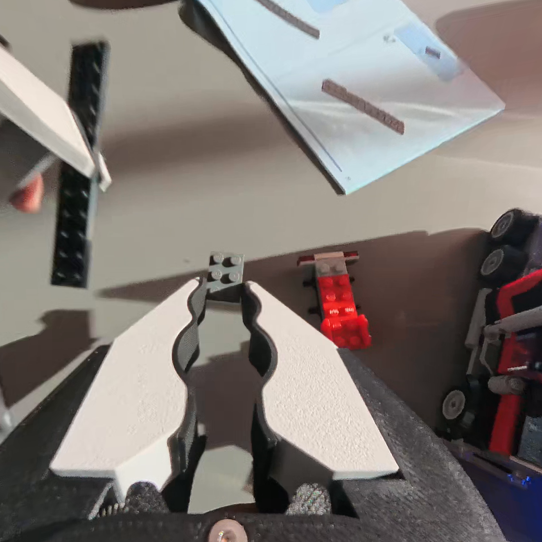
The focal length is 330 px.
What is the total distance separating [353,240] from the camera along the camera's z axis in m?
0.206

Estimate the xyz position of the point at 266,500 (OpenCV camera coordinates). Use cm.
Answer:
(-0.3, 11.1, 14.5)

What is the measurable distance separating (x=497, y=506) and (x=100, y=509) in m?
0.186

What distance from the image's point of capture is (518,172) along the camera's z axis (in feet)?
0.771

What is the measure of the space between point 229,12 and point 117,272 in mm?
209

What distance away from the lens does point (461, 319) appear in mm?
193

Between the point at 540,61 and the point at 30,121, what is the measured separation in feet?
1.046

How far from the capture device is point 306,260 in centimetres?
18.6

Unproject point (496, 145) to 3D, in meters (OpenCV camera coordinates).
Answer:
(0.138, -0.074, 0.242)

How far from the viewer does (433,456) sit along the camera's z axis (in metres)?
0.068

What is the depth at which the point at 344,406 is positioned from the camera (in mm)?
77

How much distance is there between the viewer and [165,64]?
246 mm

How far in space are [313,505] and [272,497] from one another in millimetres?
113

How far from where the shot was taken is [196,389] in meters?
0.162

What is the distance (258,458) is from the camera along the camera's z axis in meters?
0.149

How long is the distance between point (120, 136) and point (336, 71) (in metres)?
0.153

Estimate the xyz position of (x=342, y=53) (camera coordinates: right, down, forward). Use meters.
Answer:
(0.045, -0.146, 0.260)
